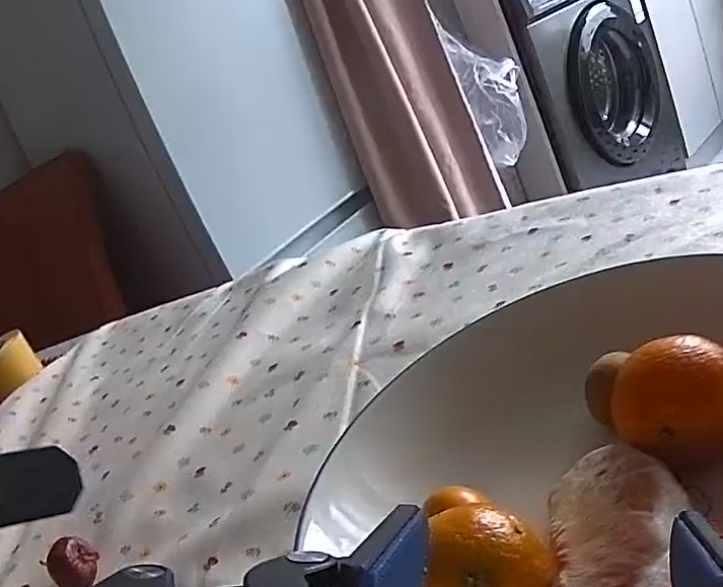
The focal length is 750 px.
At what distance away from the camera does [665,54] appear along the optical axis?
6.479 feet

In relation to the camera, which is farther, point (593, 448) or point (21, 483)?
point (593, 448)

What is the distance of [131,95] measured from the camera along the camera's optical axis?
41.07 inches

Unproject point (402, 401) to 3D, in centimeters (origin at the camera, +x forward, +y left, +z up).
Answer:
(27.9, -1.5, -4.0)

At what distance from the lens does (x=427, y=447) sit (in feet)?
0.88

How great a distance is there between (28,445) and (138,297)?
31.81 inches

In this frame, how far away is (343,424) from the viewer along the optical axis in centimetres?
35.2

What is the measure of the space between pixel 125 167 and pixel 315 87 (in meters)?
0.34

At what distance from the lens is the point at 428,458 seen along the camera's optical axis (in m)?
0.27

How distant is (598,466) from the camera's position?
8.55 inches

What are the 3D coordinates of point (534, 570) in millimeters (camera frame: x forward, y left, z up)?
(186, -44, -73)

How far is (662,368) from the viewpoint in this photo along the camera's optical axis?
21.1cm

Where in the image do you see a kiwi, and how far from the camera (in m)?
(603, 384), 0.248 m

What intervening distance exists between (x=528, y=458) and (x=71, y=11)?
1.04 m

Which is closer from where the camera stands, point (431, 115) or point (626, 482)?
point (626, 482)

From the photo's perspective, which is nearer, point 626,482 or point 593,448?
point 626,482

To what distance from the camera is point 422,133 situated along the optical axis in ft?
4.26

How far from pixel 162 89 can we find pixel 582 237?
810mm
